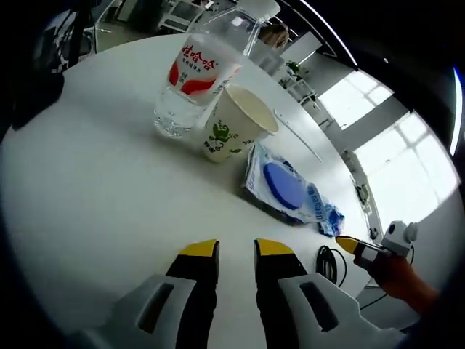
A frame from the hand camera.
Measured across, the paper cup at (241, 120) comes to 5.8 cm.
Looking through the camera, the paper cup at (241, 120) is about 13.5 cm away.
